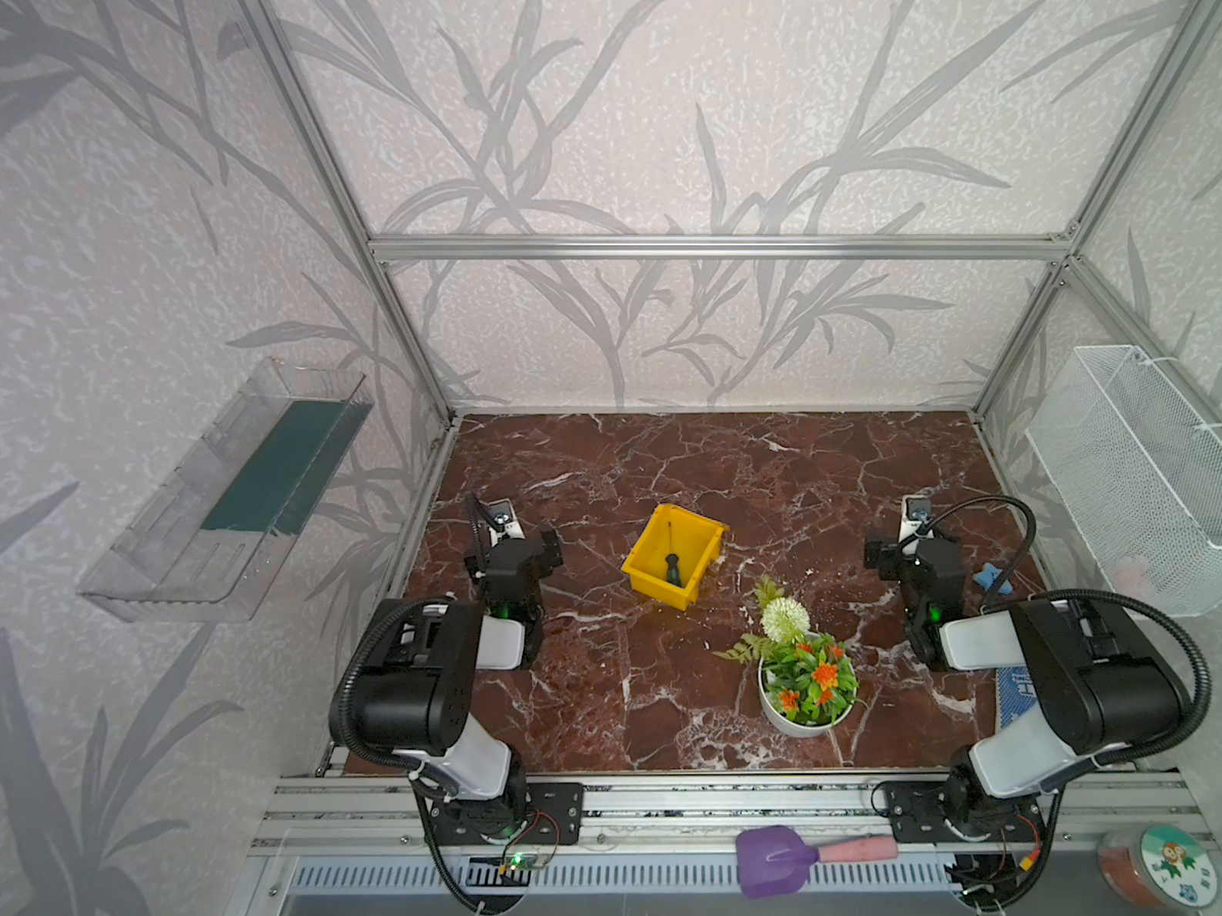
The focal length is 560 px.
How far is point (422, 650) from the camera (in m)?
0.531
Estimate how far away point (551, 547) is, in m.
0.890
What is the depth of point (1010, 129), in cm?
85.0
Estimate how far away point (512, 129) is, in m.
0.841
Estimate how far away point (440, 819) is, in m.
0.743
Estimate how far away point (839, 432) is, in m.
1.214
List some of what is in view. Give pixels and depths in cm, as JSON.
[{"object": "green handled screwdriver", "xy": [674, 573], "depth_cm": 96.0}, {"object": "yellow plastic bin", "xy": [665, 568], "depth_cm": 98.2}, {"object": "white wire mesh basket", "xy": [1196, 542], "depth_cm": 61.7}, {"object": "potted artificial flowers", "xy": [810, 679], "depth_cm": 68.2}, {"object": "purple pink toy spatula", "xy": [772, 861], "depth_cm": 70.6}]
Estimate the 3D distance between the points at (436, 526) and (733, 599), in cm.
56.3
